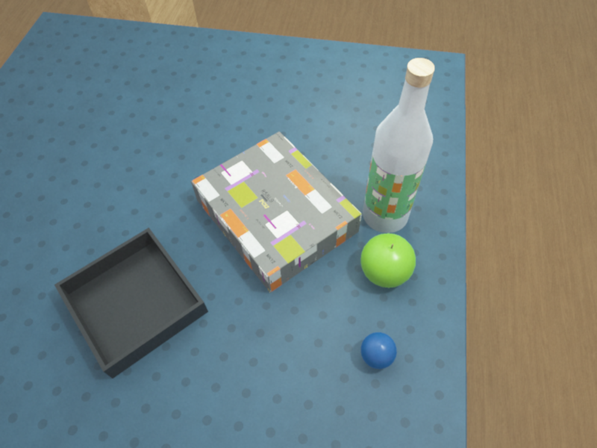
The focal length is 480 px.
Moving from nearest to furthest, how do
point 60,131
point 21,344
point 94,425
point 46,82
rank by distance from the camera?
point 94,425, point 21,344, point 60,131, point 46,82

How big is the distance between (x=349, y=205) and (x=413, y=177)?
119mm

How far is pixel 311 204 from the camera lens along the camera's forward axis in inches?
29.45

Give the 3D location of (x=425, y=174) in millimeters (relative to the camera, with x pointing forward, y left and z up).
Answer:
(844, -223, 87)

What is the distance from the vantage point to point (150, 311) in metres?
0.713

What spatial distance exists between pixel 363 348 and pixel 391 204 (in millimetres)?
213

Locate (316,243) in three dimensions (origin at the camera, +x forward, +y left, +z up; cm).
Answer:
(71.1, -2.6, -2.8)

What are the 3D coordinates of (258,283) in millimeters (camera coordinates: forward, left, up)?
(738, 61, -91)

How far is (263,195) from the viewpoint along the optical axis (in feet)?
2.490

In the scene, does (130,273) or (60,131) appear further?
(60,131)

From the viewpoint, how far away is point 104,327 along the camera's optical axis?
2.301ft

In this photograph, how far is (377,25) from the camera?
8.375 ft

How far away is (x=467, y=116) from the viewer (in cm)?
218.9

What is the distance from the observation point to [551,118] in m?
2.172

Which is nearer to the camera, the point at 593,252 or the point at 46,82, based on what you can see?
the point at 46,82

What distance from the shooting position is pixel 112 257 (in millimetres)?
737

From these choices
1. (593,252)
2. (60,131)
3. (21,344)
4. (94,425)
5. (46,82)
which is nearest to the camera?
(94,425)

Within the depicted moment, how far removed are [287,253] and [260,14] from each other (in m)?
2.260

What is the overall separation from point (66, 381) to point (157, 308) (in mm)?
153

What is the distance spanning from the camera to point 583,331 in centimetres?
164.2

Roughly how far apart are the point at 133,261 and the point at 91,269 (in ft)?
0.203

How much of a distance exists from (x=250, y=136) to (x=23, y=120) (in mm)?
445

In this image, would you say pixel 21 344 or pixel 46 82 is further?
pixel 46 82
